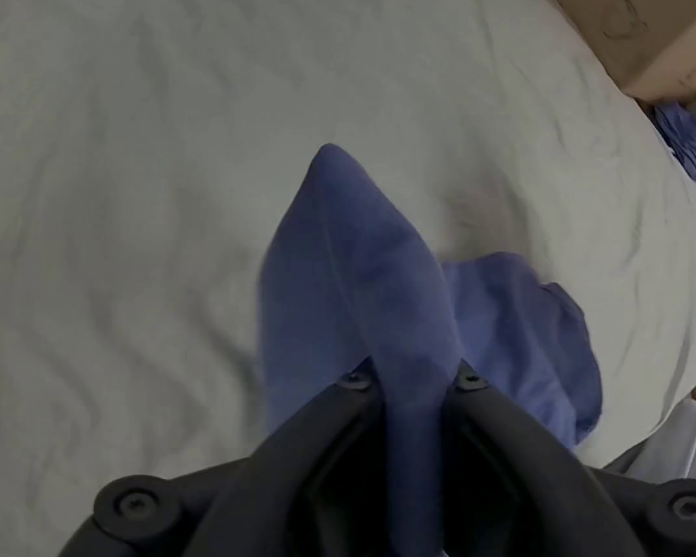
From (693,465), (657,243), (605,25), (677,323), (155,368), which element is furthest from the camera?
(605,25)

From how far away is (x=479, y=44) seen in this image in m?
0.460

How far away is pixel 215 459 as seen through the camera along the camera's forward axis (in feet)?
0.764

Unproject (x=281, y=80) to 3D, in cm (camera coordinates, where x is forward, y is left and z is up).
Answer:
(34.4, 7.6, 20.1)

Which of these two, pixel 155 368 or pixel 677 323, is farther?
pixel 677 323

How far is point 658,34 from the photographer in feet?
1.473

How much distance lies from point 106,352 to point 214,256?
0.112m

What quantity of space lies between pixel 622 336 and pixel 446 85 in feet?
1.257

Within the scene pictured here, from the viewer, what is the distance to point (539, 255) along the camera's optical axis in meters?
0.354

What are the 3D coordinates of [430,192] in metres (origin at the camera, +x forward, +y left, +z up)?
(0.344, -0.080, 0.083)

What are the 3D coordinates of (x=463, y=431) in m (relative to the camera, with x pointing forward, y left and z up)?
(0.081, -0.025, -0.037)

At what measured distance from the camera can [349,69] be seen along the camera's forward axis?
0.371 meters

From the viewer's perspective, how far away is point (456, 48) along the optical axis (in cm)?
43.9

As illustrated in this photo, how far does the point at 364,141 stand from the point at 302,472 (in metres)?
0.327

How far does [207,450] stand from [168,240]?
155 millimetres

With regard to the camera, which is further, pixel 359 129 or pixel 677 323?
pixel 677 323

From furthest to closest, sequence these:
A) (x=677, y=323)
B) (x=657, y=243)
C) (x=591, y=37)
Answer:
(x=591, y=37) > (x=657, y=243) > (x=677, y=323)

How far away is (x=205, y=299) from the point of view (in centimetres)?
26.6

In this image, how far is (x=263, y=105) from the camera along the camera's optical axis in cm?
32.8

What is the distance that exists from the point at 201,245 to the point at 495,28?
58.2 centimetres

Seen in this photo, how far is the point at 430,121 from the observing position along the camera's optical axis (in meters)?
0.376

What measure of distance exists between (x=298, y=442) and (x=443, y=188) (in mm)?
320

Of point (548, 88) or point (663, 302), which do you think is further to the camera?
point (548, 88)
